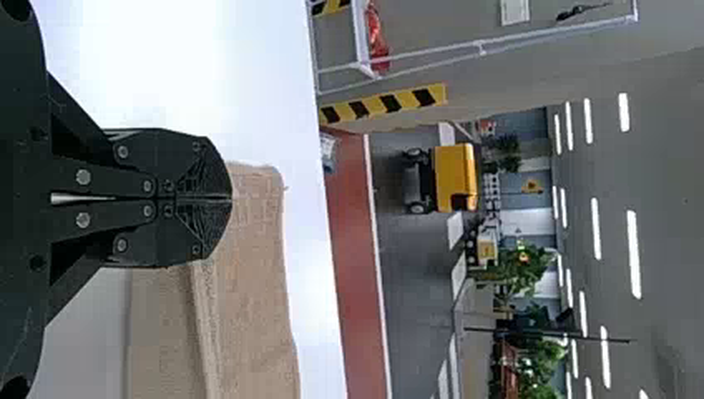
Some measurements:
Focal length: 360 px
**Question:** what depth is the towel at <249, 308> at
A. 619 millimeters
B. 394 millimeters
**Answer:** B

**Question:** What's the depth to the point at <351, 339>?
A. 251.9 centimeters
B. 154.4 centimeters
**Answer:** A

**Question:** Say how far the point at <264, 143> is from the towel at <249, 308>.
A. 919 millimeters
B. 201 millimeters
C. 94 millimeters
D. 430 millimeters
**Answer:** B

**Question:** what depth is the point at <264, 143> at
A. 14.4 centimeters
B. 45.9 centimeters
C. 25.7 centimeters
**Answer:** B

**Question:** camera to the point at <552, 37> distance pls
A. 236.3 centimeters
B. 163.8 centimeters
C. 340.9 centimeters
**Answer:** B

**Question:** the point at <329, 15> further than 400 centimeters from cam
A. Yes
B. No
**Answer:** B

